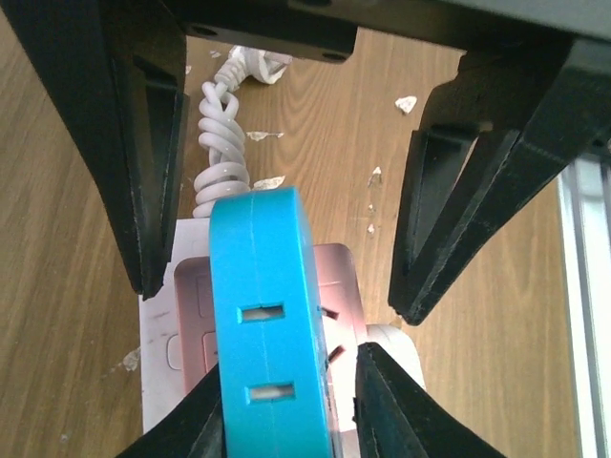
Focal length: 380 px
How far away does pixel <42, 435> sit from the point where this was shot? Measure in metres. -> About 0.168 m.
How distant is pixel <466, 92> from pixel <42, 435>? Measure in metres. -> Around 0.219 m.
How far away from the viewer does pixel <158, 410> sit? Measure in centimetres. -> Roughly 15.4 cm from the viewpoint.
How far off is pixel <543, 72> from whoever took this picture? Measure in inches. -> Maybe 2.9 in.
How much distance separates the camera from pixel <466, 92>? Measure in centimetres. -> It's about 10.1 cm away.
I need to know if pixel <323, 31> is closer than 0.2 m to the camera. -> yes
